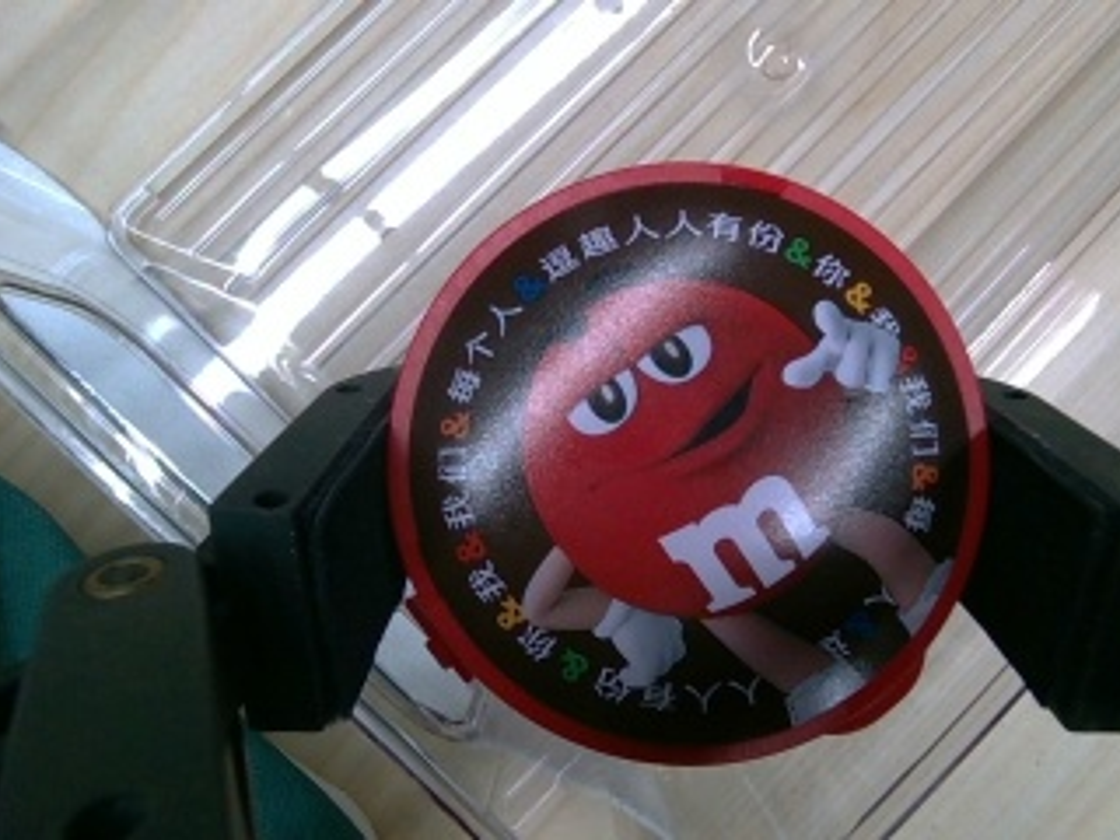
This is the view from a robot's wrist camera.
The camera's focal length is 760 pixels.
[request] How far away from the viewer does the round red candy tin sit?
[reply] ~82 mm.
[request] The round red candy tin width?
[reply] ~65 mm.
